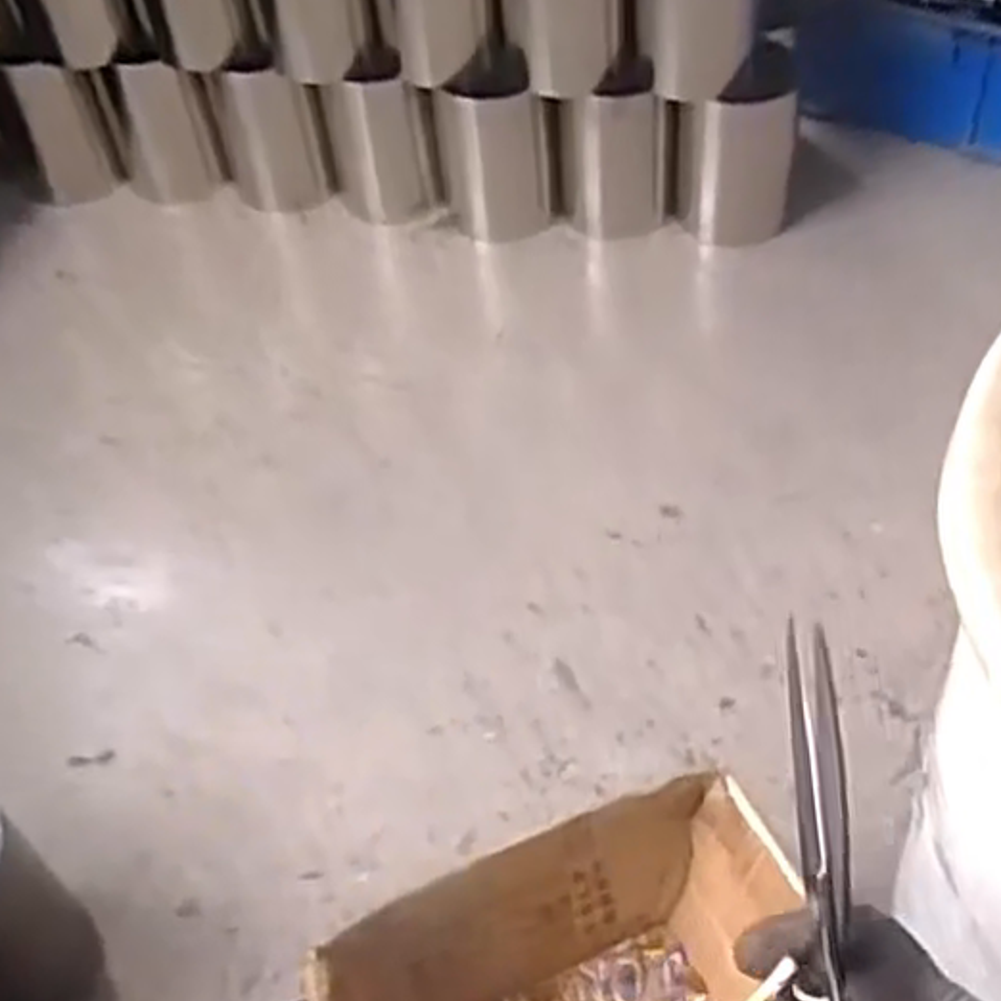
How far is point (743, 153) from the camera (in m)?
1.288
